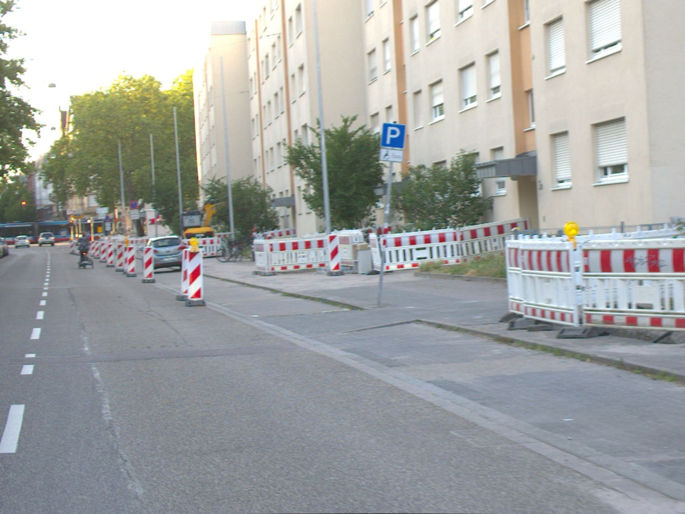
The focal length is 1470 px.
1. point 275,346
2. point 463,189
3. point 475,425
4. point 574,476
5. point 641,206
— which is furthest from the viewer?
point 463,189

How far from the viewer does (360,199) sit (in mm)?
51040

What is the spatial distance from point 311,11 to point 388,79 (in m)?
7.19

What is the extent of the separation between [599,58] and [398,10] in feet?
90.8

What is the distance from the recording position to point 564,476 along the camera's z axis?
8.87m

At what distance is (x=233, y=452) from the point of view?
10321mm

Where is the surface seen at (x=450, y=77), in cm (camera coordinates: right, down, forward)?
(371, -615, 5057)

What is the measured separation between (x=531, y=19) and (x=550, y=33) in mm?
2693

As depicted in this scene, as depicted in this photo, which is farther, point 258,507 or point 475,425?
point 475,425

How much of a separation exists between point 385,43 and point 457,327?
149ft

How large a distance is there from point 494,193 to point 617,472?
35.4 meters

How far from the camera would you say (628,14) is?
31699mm

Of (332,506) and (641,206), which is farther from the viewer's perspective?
(641,206)

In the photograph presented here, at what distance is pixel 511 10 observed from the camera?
41.2m

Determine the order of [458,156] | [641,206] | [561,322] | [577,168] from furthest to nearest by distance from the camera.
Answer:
[458,156], [577,168], [641,206], [561,322]

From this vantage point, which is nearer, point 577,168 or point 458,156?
point 577,168

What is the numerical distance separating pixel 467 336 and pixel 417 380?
4670 mm

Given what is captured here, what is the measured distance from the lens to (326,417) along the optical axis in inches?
473

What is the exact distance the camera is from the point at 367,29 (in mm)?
66427

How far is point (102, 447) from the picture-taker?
425 inches

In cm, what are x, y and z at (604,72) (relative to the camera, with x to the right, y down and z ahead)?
(594, -415, 3317)

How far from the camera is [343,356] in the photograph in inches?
692

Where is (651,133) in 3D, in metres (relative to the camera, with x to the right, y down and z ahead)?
(6.38, -2.52, 30.18)
